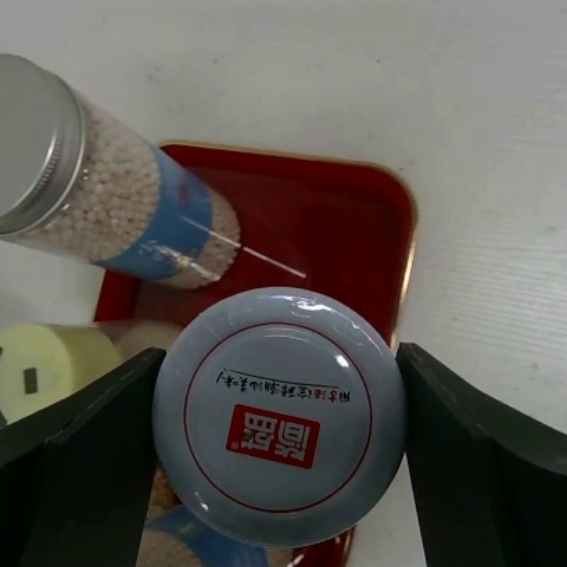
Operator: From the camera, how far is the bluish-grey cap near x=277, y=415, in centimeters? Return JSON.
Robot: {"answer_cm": 12.5}
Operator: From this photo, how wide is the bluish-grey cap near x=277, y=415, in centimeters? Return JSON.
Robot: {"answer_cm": 5.8}
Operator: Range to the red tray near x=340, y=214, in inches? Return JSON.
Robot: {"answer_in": 11.5}
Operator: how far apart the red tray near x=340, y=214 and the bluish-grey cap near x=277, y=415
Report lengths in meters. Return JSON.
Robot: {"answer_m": 0.183}
